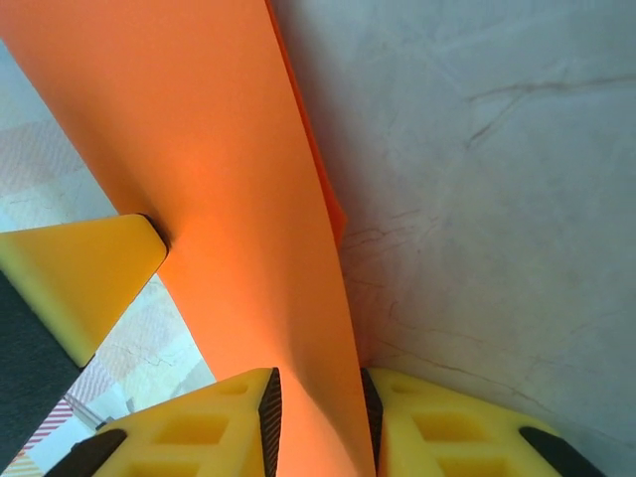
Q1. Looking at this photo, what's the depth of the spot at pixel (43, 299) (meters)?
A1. It's about 0.08 meters away.

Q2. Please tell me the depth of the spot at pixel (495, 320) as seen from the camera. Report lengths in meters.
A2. It's roughly 0.06 meters from the lens.

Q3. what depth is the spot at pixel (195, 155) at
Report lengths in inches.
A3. 4 inches from the camera.

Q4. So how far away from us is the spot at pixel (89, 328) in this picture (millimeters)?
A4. 87 millimeters, roughly.

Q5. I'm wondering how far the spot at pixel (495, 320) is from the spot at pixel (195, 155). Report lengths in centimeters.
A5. I get 7 centimeters.

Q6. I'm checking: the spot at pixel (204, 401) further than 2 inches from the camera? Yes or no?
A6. yes

